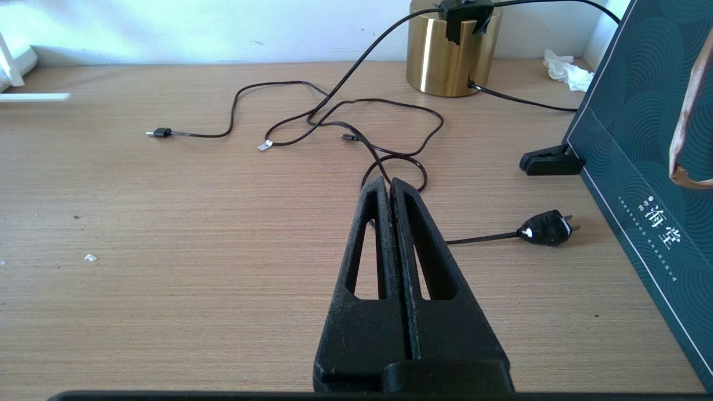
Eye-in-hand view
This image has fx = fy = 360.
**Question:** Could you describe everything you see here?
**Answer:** A black gripper reaches over a wood-grain tabletop with black cables and plugs spread across it. A shiny gold cylindrical object stands near the wall at the back, with a crumpled white tissue-like item beside it. On the right is a dark teal patterned box or bag with pale printed characters.

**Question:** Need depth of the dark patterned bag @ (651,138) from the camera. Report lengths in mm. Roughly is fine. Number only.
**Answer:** 296

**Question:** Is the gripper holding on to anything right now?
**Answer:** No, its jaws look closed with nothing visible between them.

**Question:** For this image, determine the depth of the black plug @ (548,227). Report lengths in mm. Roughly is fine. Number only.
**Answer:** 332

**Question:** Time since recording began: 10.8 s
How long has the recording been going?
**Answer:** 10.8 seconds

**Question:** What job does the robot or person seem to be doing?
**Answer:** It isn't certain, but it may be handling or tidying the black cables on the table.

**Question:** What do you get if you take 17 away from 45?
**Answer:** 28

